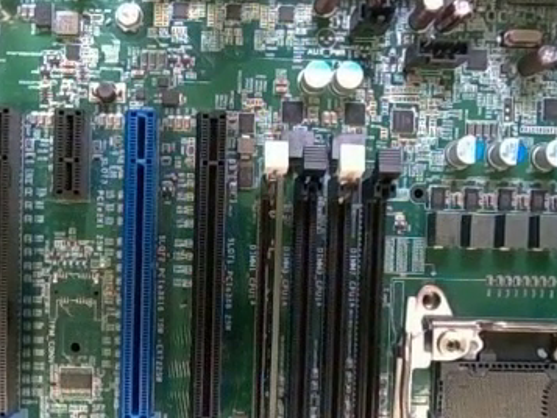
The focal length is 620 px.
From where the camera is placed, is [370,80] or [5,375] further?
[370,80]

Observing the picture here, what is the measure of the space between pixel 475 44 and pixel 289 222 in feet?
0.253

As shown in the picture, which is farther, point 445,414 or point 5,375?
point 445,414

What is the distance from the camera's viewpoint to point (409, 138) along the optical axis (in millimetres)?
191

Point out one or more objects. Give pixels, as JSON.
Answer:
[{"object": "ram", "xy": [276, 303]}]

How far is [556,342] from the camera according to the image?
19.1cm

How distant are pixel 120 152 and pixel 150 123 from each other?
1.3 centimetres

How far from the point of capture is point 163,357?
177mm

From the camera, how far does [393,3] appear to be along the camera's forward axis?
0.580ft

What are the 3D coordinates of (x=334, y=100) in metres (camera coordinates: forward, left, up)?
(0.189, -0.016, 0.032)

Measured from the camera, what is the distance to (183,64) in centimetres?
18.5

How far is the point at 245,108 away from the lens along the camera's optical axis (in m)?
0.186

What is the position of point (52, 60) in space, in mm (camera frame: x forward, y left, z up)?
(180, 66, 44)

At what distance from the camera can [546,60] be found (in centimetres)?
18.6

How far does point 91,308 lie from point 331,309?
71 millimetres

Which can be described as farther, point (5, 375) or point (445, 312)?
point (445, 312)

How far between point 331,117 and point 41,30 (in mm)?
89

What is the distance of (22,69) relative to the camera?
17.9 centimetres
